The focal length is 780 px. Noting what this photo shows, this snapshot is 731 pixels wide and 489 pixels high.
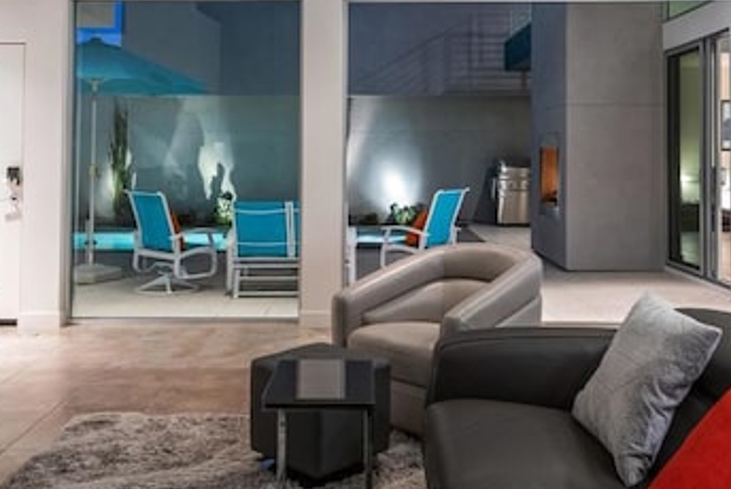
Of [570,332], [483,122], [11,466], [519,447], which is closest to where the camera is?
[519,447]

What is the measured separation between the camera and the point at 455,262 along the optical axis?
421 cm

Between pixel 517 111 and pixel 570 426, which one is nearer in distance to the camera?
pixel 570 426

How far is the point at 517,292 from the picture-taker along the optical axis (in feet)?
11.4

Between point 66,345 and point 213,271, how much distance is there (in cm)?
165

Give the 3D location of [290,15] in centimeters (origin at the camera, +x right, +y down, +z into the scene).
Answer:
(-58, -177, 603)

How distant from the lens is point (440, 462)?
2090mm

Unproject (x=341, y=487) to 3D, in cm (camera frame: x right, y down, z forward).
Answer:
(-8, 89, 287)

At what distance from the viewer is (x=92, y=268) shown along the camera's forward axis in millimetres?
6435

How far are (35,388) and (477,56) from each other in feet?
30.7

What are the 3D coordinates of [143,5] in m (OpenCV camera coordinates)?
(-1.73, -1.88, 6.16)

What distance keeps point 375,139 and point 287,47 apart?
6.50 m

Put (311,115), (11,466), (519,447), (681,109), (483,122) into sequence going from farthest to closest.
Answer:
1. (483,122)
2. (681,109)
3. (311,115)
4. (11,466)
5. (519,447)

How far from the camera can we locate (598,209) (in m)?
8.90

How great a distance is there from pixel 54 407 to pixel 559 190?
21.6 ft

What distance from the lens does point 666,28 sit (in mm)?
8617

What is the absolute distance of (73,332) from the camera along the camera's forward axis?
5911 millimetres

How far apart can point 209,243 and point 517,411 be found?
185 inches

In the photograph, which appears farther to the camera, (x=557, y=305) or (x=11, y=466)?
(x=557, y=305)

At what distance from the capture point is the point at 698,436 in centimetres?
156

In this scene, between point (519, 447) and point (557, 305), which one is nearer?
point (519, 447)

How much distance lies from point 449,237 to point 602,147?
2.55 meters

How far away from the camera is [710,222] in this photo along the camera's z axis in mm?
7710
